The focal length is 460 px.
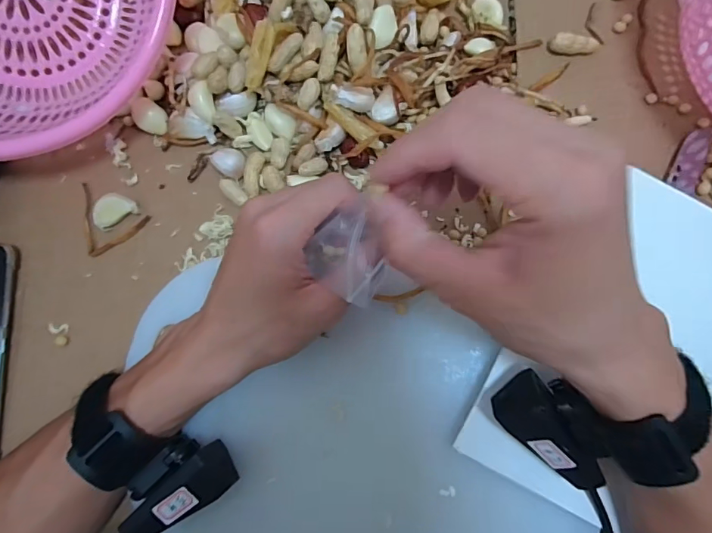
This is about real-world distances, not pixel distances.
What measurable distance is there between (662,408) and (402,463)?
0.517ft

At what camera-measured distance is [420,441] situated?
30.6 cm

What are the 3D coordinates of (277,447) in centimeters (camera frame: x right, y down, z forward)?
(-5.4, 12.2, 30.9)

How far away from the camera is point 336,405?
0.309m

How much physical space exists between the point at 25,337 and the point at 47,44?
228 millimetres

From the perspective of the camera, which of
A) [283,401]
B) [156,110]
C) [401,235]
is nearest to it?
[401,235]

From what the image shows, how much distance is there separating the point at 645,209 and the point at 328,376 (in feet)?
0.770

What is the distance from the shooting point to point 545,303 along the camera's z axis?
0.602 feet

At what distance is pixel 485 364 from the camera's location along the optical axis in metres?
0.309

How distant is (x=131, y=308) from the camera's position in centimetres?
32.6

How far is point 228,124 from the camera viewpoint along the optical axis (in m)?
0.338

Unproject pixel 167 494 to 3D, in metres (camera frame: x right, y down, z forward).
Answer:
(-0.112, 0.135, 0.269)

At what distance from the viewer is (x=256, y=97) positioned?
0.346 m

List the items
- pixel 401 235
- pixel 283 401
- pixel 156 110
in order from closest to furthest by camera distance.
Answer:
pixel 401 235, pixel 283 401, pixel 156 110

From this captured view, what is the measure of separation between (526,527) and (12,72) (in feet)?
1.621

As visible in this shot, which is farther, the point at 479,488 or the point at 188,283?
the point at 188,283

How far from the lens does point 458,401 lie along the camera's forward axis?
1.009 feet

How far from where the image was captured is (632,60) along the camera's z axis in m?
0.350

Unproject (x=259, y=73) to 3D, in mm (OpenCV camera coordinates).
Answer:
(-68, -135, 321)

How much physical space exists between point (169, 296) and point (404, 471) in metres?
0.202

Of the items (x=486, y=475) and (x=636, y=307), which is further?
(x=486, y=475)

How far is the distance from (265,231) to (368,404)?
0.142 metres

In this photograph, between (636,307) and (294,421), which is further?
(294,421)
